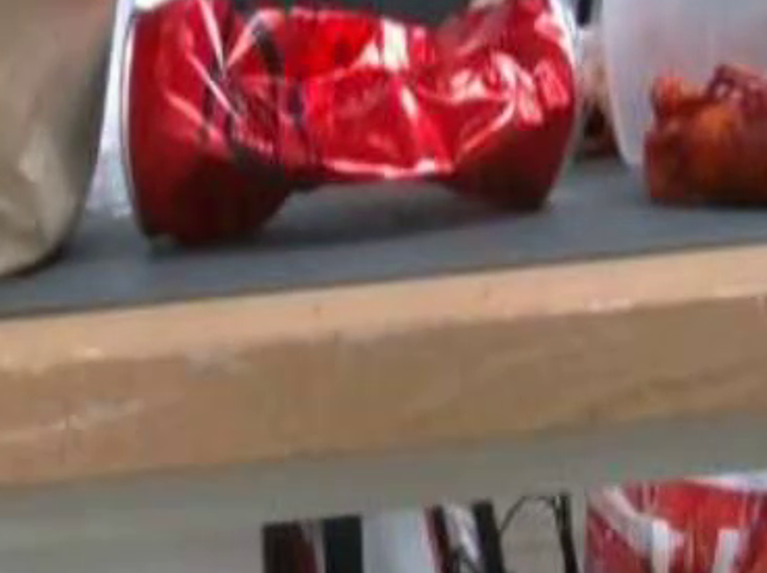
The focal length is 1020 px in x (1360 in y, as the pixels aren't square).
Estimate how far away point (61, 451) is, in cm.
22.3
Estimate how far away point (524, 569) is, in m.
1.816
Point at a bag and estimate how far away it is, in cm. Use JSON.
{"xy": [691, 561], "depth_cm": 140.3}
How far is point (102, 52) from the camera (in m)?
0.290
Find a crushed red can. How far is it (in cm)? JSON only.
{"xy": [260, 104], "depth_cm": 30.3}
